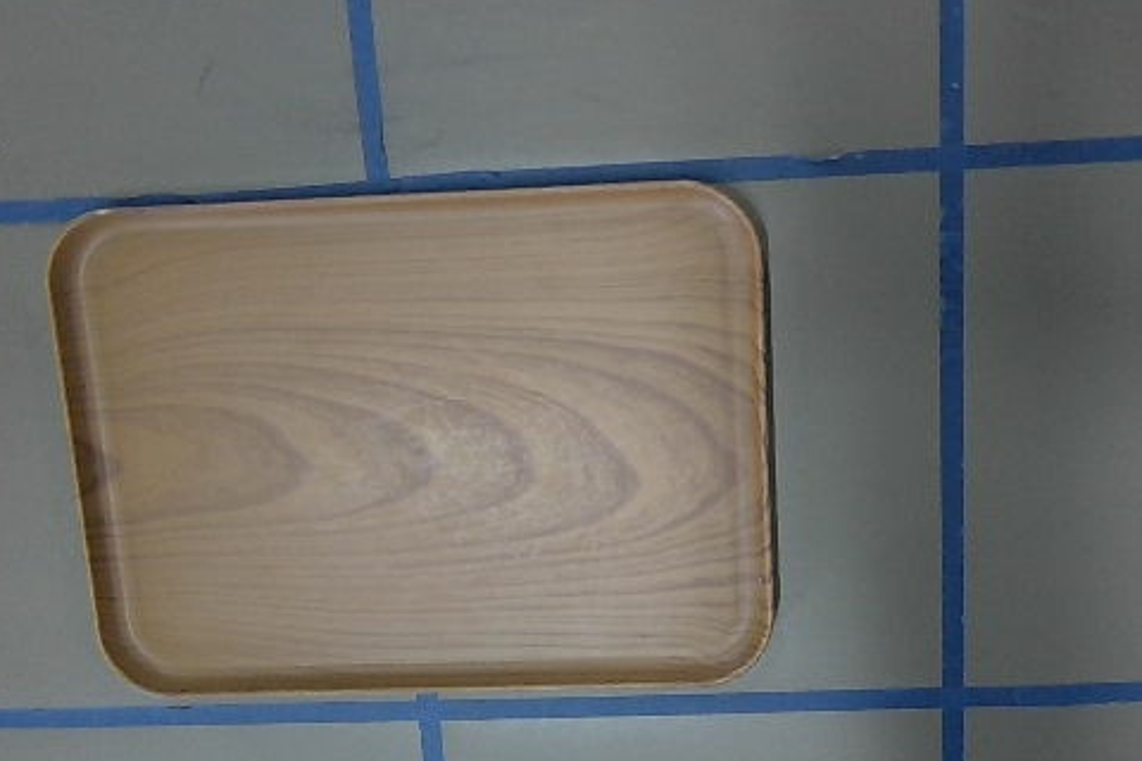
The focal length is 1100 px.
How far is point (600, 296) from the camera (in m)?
0.476
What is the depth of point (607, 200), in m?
0.469
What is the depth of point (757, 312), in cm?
46.7
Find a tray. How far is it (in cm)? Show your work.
Pixel: (405, 441)
Endpoints: (76, 456), (768, 429)
Apparent span = √((768 − 76)² + (456 − 429)²) = 693 px
Actual span ≈ 31.2 cm
Distance from the camera = focal length × actual span / apparent span = 1100 × 31.2 / 693 = 49.5 cm
